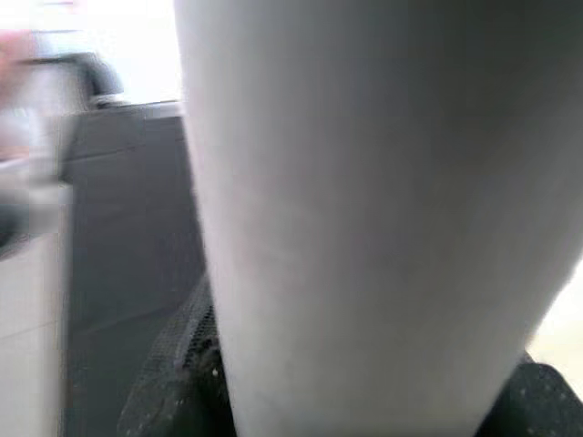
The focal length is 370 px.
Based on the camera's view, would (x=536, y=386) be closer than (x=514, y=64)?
No

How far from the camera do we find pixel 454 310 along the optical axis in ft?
0.165

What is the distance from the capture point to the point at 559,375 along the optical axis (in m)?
0.063

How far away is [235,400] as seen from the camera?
0.213ft

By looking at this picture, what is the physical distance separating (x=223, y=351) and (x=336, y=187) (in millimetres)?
38

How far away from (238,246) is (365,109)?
0.026 metres

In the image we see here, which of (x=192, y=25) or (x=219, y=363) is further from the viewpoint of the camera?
(x=219, y=363)

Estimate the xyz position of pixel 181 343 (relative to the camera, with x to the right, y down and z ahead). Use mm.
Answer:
(-18, 22, 63)

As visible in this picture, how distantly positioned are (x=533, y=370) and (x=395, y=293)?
36 mm

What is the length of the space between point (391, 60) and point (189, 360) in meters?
0.054

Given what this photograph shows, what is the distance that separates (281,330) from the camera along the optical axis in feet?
0.187

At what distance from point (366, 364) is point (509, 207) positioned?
0.031 m

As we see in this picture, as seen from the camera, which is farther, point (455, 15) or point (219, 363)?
point (219, 363)

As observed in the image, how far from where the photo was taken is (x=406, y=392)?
6.0 centimetres

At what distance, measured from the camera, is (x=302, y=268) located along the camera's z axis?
0.050m

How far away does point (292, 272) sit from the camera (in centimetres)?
5.1

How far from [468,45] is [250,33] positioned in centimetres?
2.2

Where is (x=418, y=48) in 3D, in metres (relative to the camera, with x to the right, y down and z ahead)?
(0.013, -0.016, 0.036)

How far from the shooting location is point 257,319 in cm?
5.8

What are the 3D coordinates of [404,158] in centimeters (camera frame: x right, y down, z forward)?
(1.3, -0.6, 4.1)

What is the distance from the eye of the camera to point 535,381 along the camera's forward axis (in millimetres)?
63
